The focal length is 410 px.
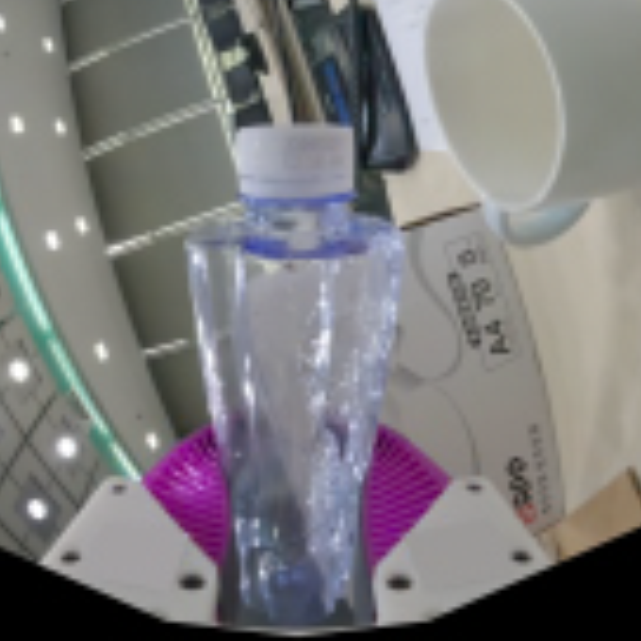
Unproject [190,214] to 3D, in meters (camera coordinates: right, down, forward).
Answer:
(-1.645, -1.318, 4.919)

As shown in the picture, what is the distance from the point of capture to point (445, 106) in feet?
0.469

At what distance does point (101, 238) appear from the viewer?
4.739 metres

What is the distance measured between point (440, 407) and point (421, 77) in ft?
0.970

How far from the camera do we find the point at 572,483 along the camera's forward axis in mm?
292

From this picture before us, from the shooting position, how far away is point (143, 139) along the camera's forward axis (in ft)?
15.050

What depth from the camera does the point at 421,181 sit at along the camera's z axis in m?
0.448

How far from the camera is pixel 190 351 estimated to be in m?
5.297

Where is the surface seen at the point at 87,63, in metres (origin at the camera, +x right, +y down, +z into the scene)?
(-3.234, -3.440, 4.168)

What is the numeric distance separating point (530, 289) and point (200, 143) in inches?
205.10

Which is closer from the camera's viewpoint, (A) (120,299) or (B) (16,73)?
(B) (16,73)

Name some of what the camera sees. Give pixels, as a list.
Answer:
- empty white cup (553, 96)
- clear plastic water bottle (299, 374)

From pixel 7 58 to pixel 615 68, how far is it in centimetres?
492.8

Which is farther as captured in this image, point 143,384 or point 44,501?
point 143,384

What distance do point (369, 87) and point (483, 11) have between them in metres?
0.345

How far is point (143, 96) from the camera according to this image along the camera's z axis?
4440 mm

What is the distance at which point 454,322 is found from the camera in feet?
1.025

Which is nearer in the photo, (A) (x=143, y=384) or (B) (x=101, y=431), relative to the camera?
(B) (x=101, y=431)
